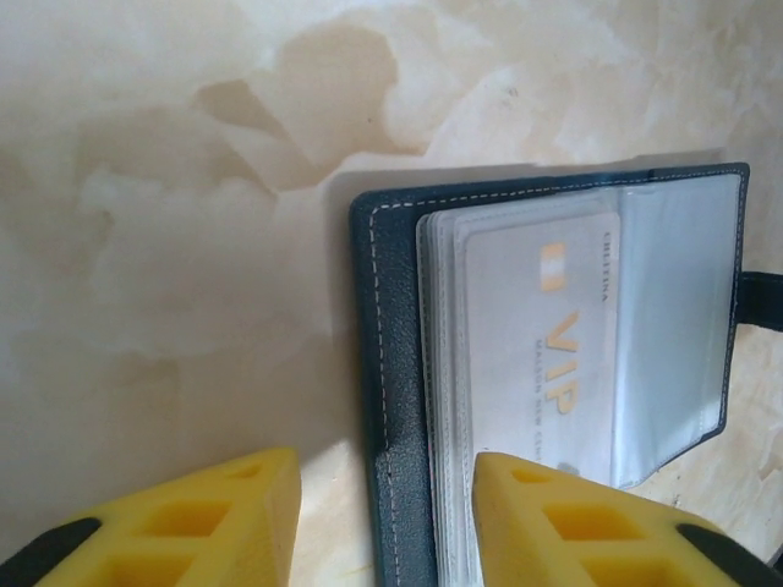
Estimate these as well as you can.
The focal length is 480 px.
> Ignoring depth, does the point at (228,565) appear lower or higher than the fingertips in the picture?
lower
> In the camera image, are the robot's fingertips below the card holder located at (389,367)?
yes
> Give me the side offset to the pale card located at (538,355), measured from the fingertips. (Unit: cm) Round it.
right 4 centimeters
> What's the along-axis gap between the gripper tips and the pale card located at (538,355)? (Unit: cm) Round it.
about 3 centimeters
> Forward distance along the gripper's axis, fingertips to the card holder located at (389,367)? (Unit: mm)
about 13 millimeters
